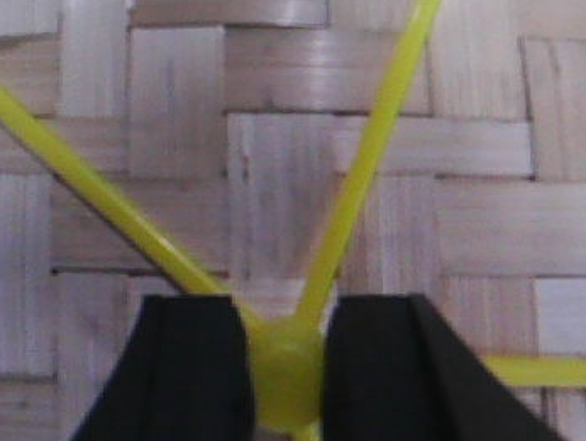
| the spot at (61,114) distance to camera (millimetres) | 139 |
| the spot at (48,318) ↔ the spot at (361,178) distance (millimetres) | 56 |
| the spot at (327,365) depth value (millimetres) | 109 |
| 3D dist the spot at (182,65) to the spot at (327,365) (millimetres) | 58 |
